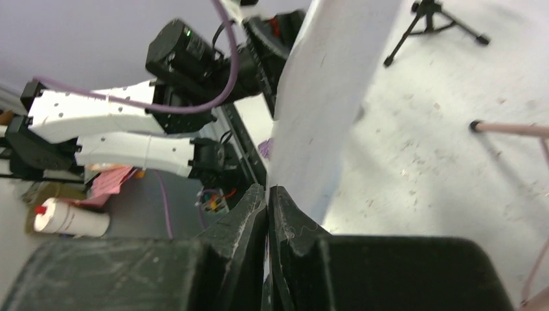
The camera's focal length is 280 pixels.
How far back from the lens is the spot at pixel (163, 162) in centimeters?
~52.7 cm
Of the spot at pixel (439, 88) and the spot at pixel (30, 129), which lies nearer to the camera?
the spot at pixel (30, 129)
Roughly how far is the spot at pixel (35, 20) from the spot at pixel (39, 30) in the actual scene in centimeters?
~1.9 cm
Give me the range from the camera to the spot at pixel (35, 20). Use centimeters.
~53.7 cm
depth of the spot at pixel (428, 108)
Use centimeters.
~51.4 cm
